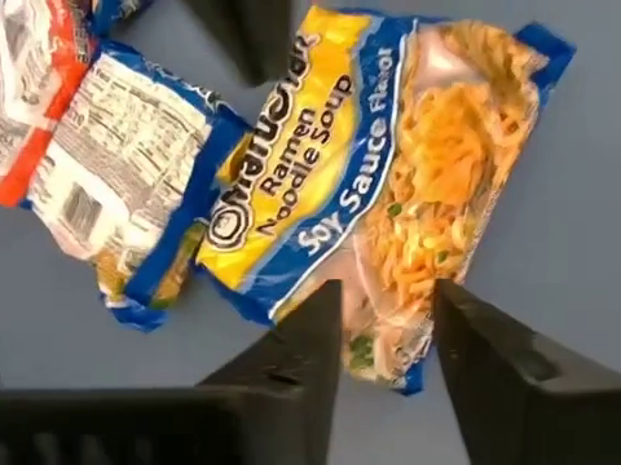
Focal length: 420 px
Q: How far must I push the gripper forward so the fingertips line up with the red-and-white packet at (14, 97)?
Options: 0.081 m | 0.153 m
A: 0.153 m
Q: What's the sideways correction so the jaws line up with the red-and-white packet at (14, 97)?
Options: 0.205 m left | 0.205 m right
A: 0.205 m left
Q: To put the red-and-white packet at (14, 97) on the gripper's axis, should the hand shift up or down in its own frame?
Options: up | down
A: up
